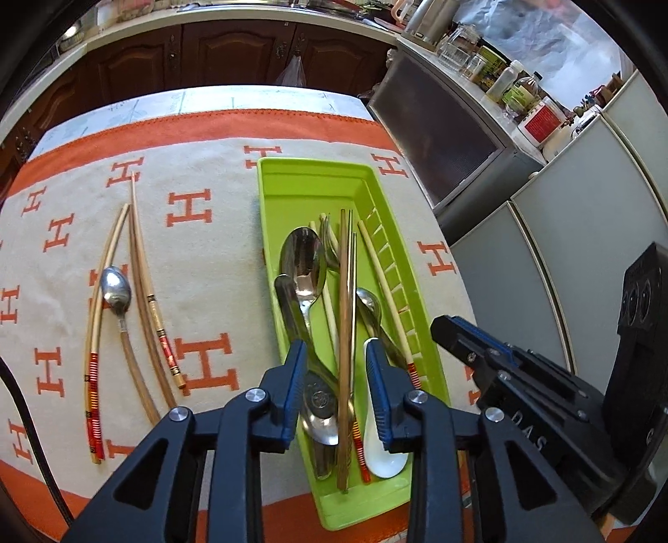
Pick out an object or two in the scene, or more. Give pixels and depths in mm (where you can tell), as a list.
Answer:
- red-striped pale chopstick (93, 334)
- green utensil tray (266, 209)
- brown chopstick (345, 317): 197 mm
- small metal spoon (117, 287): 160 mm
- grey appliance (451, 137): 559 mm

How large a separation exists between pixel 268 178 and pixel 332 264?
103 millimetres

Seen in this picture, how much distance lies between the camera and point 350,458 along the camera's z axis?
166mm

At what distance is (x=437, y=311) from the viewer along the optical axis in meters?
0.256

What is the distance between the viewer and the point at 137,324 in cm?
16.3

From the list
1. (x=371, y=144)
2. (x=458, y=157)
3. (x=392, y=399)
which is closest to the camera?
(x=392, y=399)

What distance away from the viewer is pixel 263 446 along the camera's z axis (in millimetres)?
64

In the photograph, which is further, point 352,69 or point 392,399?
point 352,69

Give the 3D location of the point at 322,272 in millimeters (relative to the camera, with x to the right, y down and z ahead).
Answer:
(-8, -8, 210)

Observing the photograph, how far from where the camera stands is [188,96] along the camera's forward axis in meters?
0.289

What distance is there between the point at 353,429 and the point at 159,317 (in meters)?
0.176

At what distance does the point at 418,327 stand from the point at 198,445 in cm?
18.0

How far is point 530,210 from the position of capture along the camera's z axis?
1.370 feet

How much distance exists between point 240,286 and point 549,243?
1.851ft

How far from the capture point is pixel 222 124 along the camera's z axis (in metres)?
0.273

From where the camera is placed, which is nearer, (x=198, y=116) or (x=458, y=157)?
(x=198, y=116)

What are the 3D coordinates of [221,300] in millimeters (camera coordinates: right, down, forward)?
(-90, 14, 195)

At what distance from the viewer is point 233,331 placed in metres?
0.189
